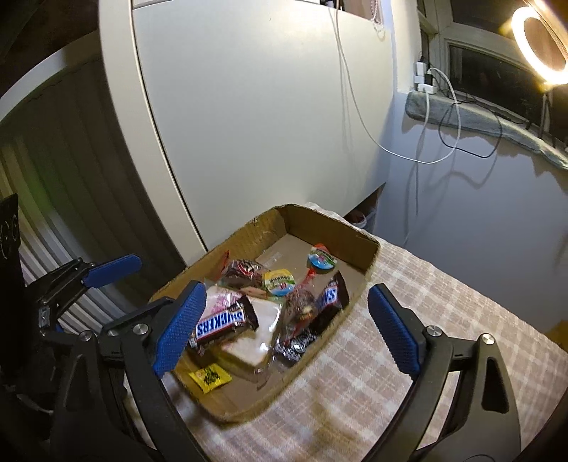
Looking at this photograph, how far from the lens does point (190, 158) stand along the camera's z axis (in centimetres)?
25.2

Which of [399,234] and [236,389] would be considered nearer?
[236,389]

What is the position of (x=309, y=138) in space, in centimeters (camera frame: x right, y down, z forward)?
(4.4, -15.9, 37.9)

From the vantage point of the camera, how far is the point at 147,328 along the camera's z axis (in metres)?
0.068

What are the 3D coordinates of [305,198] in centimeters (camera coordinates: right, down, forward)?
(4.3, -5.4, 44.9)

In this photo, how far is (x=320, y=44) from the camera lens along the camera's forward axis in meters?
0.286

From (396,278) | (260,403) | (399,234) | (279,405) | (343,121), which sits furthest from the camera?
(399,234)

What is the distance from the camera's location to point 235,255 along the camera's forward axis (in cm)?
30.2

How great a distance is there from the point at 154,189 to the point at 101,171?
155 millimetres

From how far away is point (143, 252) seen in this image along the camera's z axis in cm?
37.7

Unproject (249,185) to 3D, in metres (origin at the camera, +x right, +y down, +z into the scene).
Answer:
(-0.057, -0.062, 0.338)

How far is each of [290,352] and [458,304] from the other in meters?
0.238

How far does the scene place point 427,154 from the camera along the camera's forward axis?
0.535 meters

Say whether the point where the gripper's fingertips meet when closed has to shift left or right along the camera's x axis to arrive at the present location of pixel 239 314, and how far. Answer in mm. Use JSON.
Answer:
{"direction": "left", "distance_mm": 47}

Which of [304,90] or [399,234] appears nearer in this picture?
[304,90]

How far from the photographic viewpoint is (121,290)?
36.8 cm

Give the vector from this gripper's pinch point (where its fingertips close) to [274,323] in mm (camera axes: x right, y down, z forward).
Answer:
(-12, 67, 83)

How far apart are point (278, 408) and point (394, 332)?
0.178 m

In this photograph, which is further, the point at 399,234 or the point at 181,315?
the point at 399,234

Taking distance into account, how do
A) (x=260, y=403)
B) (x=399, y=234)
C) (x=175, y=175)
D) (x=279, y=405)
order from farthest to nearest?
(x=399, y=234) → (x=175, y=175) → (x=279, y=405) → (x=260, y=403)

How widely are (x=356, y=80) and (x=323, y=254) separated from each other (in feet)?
1.258

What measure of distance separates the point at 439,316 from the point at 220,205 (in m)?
0.349

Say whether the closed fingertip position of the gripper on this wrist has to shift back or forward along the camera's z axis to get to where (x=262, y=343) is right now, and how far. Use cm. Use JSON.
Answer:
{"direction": "forward", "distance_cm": 6.8}

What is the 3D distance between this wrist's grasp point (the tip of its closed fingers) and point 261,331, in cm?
11.0

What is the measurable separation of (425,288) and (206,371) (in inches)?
11.57

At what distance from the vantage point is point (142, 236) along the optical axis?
1.189ft

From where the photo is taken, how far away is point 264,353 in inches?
7.47
